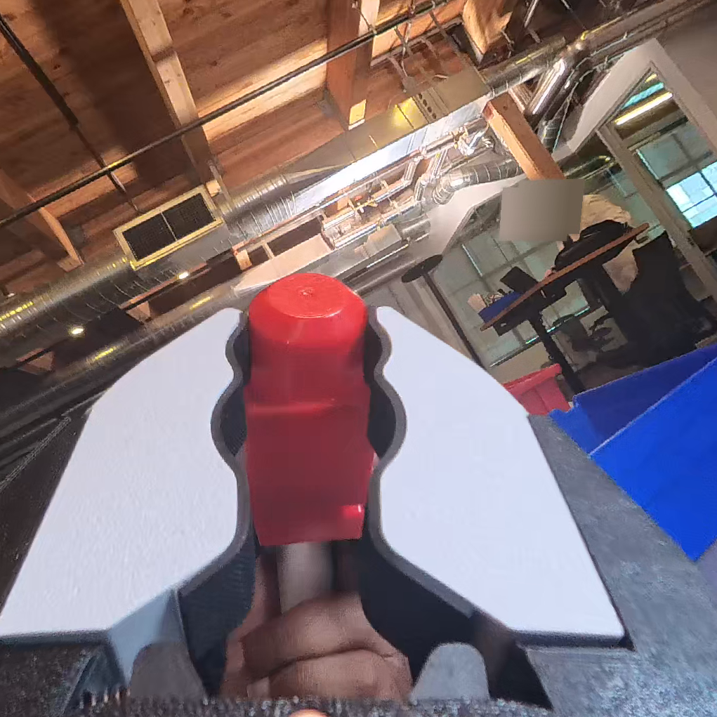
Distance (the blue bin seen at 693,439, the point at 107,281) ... 3.85 m
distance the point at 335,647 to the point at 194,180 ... 4.60 m
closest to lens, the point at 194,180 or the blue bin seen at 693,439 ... The blue bin seen at 693,439
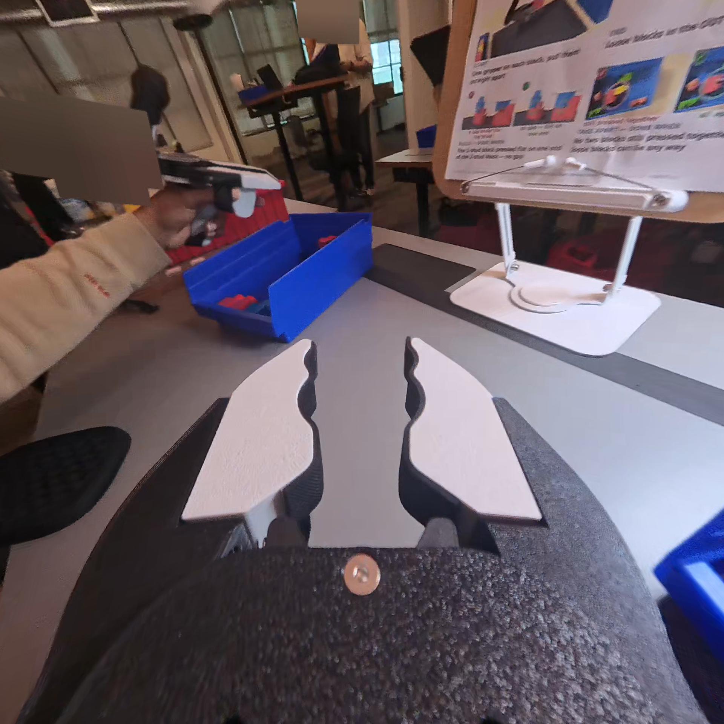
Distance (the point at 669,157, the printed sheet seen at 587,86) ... 0.10 m
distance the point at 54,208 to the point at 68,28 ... 5.92 m
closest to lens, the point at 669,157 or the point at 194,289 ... The point at 669,157
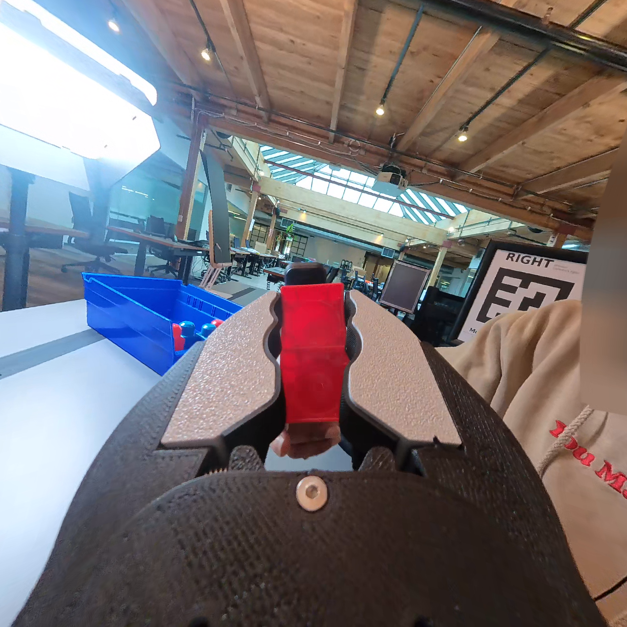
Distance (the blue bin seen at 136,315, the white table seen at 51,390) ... 0.14 m
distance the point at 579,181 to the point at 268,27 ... 4.59 m
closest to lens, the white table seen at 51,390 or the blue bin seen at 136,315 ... The white table
